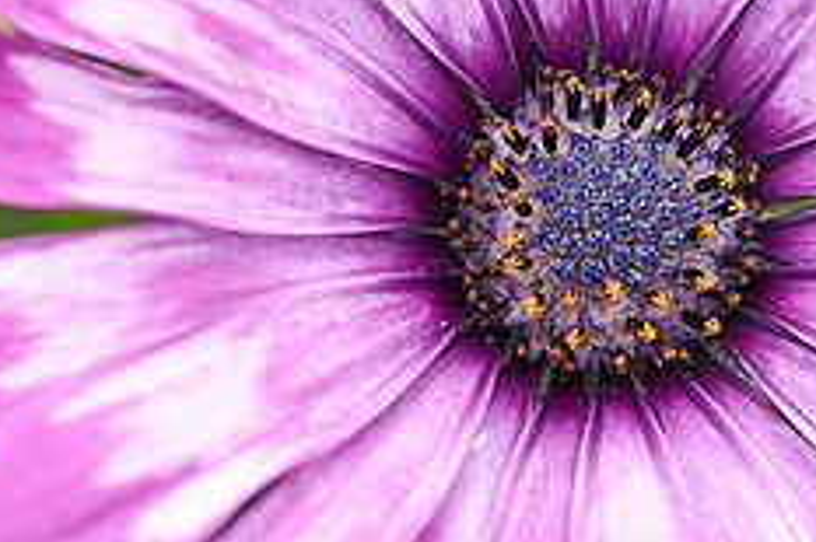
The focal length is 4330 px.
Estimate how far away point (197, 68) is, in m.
0.166
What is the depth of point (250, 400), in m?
0.163
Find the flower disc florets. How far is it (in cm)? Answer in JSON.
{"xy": [604, 225], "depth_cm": 18.4}
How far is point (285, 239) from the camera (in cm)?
17.0
